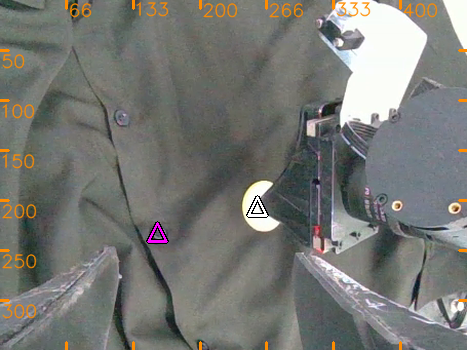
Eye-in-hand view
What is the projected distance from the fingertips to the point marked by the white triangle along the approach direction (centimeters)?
16.4 cm.

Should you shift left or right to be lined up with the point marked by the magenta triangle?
Left.

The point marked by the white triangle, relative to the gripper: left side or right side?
Right.

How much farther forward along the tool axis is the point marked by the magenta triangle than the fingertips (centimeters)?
12.2 cm.

